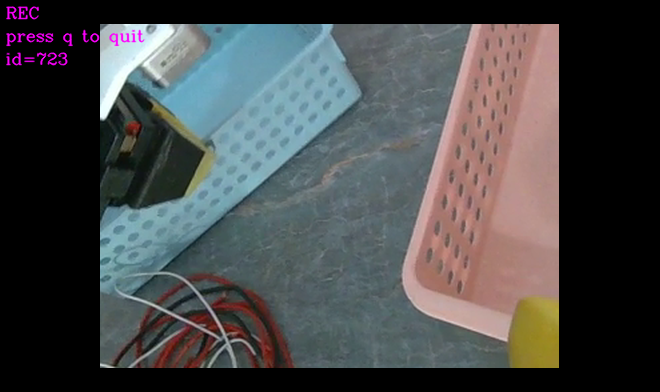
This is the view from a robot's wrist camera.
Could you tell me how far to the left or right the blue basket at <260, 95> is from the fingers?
0.022 meters left
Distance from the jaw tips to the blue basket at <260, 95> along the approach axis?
0.276 meters
